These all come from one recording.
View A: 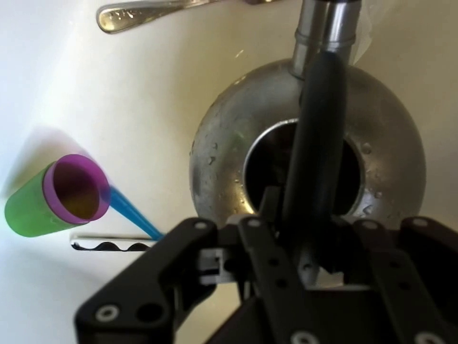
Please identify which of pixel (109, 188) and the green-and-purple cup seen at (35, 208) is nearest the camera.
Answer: green-and-purple cup seen at (35, 208)
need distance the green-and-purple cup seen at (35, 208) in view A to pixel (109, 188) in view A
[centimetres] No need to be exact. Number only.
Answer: 8
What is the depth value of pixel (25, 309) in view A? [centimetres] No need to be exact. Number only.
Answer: 39
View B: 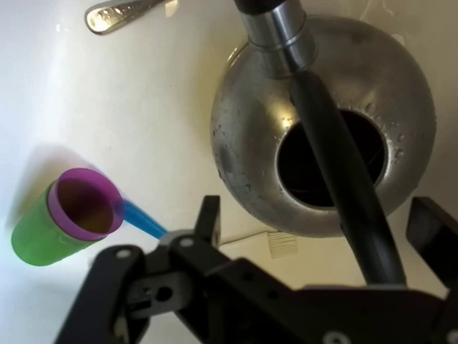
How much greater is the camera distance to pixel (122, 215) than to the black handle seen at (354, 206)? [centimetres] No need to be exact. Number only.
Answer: 25
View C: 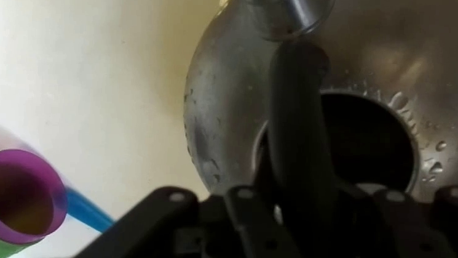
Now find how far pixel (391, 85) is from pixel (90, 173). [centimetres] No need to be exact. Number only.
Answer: 26
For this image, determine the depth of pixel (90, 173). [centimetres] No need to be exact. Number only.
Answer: 38
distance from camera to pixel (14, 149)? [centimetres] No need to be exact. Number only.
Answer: 37
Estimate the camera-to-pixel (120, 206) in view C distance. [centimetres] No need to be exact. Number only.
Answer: 39
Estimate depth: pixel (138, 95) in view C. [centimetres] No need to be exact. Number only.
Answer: 36
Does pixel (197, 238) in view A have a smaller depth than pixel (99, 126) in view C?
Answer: Yes
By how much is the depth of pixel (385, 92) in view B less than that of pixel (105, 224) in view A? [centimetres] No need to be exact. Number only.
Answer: 24
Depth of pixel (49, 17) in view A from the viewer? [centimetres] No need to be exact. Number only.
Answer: 33
